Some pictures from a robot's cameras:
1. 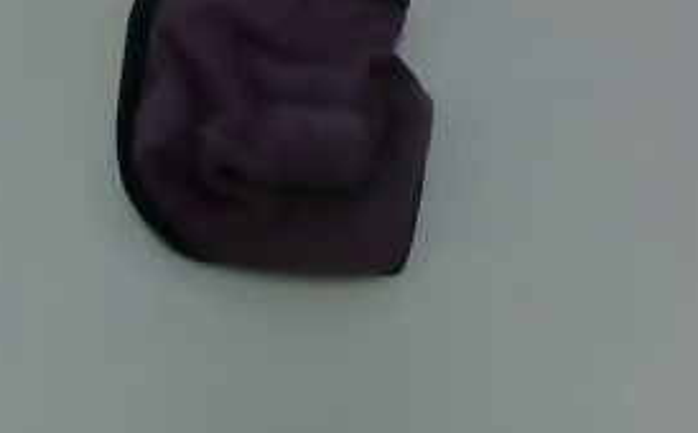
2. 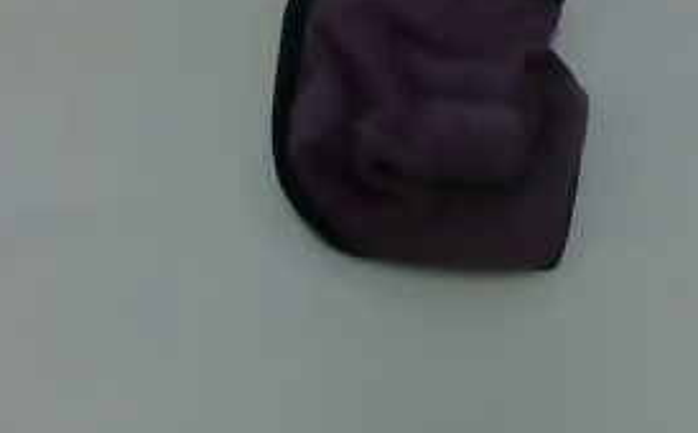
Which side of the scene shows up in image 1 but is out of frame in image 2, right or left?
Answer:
right
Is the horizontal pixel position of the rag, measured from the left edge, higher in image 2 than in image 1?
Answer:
yes
